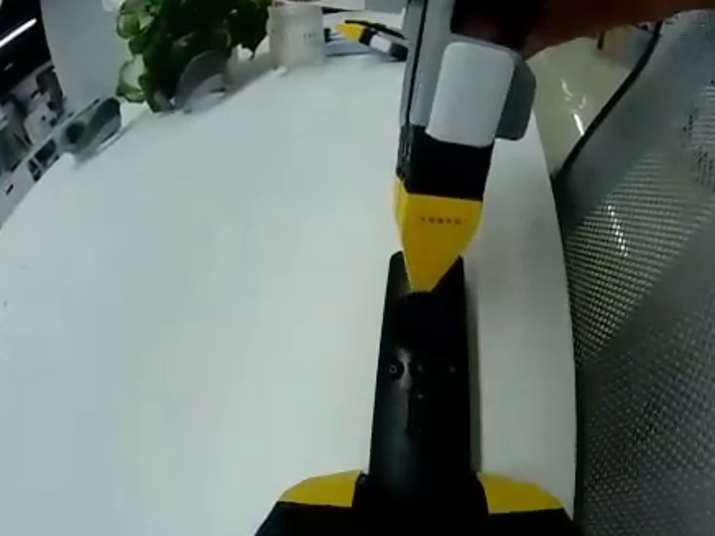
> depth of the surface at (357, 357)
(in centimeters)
Its depth is about 15.4cm.
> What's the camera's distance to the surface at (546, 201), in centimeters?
It's 20.3cm away.
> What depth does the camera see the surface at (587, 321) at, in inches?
5.8in, roughly.
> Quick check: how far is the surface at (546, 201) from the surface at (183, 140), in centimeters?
I get 41.6cm.
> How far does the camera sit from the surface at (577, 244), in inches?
Roughly 7.0in from the viewpoint.
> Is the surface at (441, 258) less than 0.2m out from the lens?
Yes
